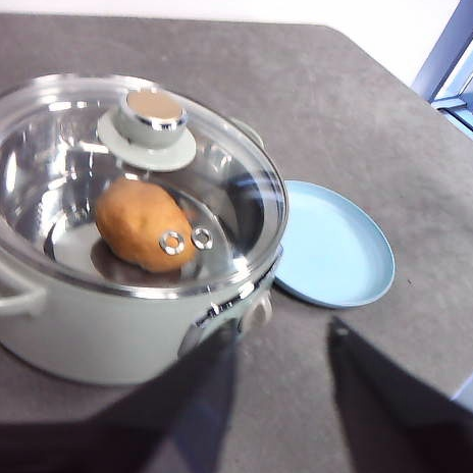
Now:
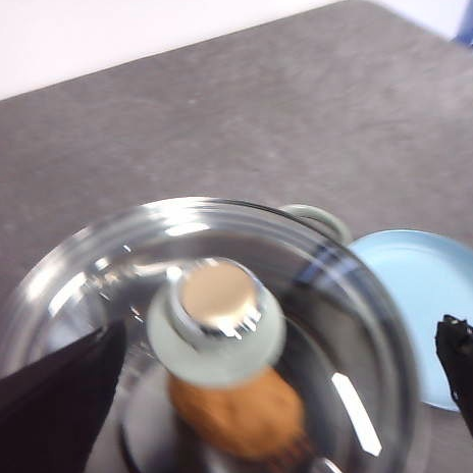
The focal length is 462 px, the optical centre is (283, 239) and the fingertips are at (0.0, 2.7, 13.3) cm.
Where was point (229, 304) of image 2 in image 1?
[159, 114]
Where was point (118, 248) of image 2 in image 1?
[94, 100]
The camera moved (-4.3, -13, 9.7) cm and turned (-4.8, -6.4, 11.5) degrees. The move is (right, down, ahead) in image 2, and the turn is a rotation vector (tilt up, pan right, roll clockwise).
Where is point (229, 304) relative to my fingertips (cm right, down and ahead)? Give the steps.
In image 1: (159, 114)
Lens distortion: small
With the camera's turn undone = (159, 114) rotated by (4.8, 6.4, -11.5) degrees = (184, 98)
Shift in y = 98 − 304 = -206 px
Pixels from centre = 98 − 239 = -141 px
Depth = (focal length × move down − pixels from centre × move ahead) / shift = (462 × (-13) − (-141) × 9.7) / (-206) = (-6006 − (-1367.7)) / (-206) = -4638.3 / (-206) = 22.5 cm
Right of the camera = (x − centre x) × depth / focal length = (229 − 283) × 22.5 / 462 = -2.6 cm
Down from the camera = (y − centre y) × depth / focal length = (304 − 239) × 22.5 / 462 = 3.2 cm
From the fingertips = (right, down, depth) − fingertips = (-2.6, 3.2, 22.5) − (0.0, 2.7, 13.3) = (-2.6, 0.5, 9.2) cm
Is that point where the fingertips would close? no
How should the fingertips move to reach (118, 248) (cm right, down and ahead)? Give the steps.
In image 1: (94, 100)
Lens distortion: small
With the camera's turn undone = (94, 100) rotated by (4.8, 6.4, -11.5) degrees = (121, 99)
Shift in y = 99 − 248 = -149 px
Pixels from centre = 99 − 239 = -140 px
Depth = (focal length × move down − pixels from centre × move ahead) / shift = (462 × (-13) − (-140) × 9.7) / (-149) = (-6006 − (-1358)) / (-149) = -4648 / (-149) = 31.2 cm
Right of the camera = (x − centre x) × depth / focal length = (118 − 283) × 31.2 / 462 = -11.1 cm
Down from the camera = (y − centre y) × depth / focal length = (248 − 239) × 31.2 / 462 = 0.6 cm
From the fingertips = (right, down, depth) − fingertips = (-11.1, 0.6, 31.2) − (0.0, 2.7, 13.3) = (-11.1, -2.1, 17.9) cm
Is that point where the fingertips would close? no
